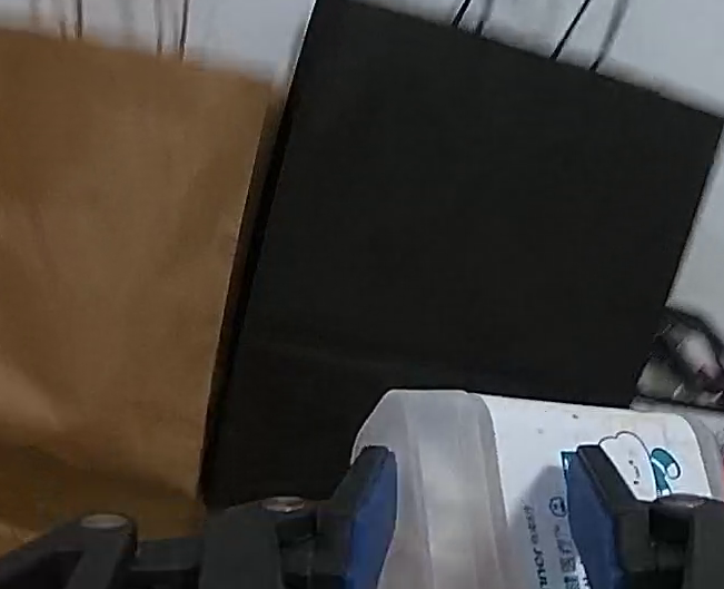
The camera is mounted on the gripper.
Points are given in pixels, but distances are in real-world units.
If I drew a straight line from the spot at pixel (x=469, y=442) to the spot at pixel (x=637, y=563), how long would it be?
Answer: 61 mm.
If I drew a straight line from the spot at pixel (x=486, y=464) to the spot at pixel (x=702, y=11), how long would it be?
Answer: 502 mm.
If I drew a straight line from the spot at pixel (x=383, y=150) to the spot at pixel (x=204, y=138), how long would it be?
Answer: 110 mm.
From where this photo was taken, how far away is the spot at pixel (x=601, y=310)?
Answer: 493 mm.
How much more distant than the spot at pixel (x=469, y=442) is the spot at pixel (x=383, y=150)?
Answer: 291 mm.
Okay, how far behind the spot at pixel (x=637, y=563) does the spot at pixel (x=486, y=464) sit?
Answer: 56 mm.
